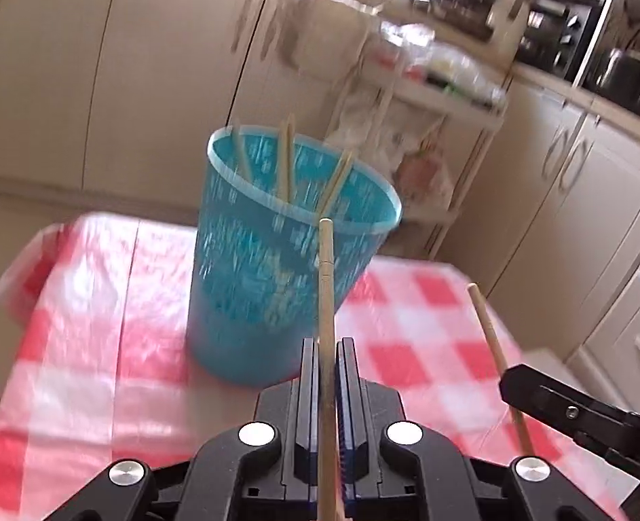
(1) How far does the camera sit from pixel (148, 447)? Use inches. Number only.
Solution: 9.0
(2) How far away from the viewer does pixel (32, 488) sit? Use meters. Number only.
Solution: 0.168
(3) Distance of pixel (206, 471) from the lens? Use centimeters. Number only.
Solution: 6.5
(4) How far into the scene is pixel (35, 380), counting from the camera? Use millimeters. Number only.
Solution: 225
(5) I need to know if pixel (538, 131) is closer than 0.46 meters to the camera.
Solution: No.
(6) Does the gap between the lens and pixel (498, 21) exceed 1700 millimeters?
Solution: No.
